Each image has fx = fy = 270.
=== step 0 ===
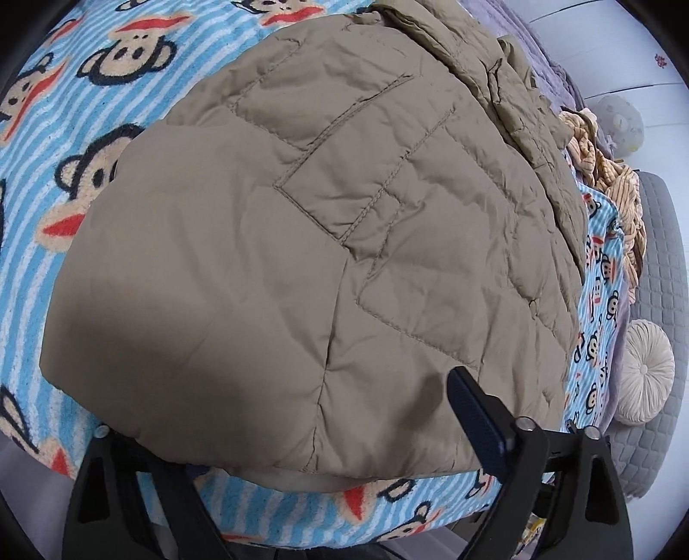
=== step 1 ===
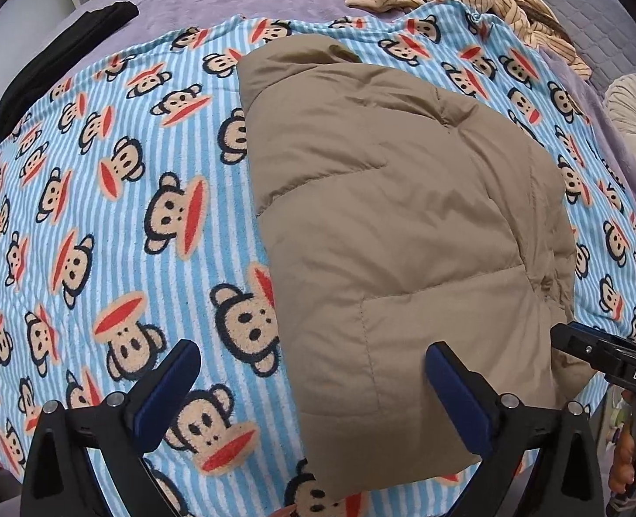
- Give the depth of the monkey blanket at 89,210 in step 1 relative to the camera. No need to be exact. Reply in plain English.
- The monkey blanket at 89,210 in step 1 lies at roughly 217 mm from the camera.
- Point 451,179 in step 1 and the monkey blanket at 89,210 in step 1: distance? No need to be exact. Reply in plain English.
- The distance from point 451,179 in step 1 to the monkey blanket at 89,210 in step 1 is 343 mm.
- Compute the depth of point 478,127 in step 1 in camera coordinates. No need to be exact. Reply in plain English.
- The depth of point 478,127 in step 1 is 158 mm.
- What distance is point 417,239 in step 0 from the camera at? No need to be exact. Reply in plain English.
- Seen from the camera, point 417,239 in step 0 lies at a depth of 123 mm.
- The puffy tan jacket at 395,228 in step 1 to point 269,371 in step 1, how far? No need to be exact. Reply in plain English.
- Measured in 3D, the distance from the puffy tan jacket at 395,228 in step 1 to point 269,371 in step 1 is 146 mm.
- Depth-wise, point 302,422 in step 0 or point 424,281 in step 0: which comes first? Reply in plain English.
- Weighing point 302,422 in step 0 against point 424,281 in step 0 for camera distance, the nearer is point 302,422 in step 0.
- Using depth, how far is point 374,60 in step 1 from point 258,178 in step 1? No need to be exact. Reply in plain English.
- The distance separating point 374,60 in step 1 and point 258,178 in step 1 is roughly 320 mm.
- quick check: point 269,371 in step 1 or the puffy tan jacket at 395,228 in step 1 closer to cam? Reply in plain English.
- From the camera's viewpoint, the closer of point 269,371 in step 1 and the puffy tan jacket at 395,228 in step 1 is the puffy tan jacket at 395,228 in step 1.
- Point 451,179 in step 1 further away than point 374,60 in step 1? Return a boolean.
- False
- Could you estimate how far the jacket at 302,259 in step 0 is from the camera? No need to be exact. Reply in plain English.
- The estimated depth of the jacket at 302,259 in step 0 from the camera is 98 mm.
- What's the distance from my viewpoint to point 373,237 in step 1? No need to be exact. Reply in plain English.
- Relative to the camera, point 373,237 in step 1 sits at a depth of 138 mm.
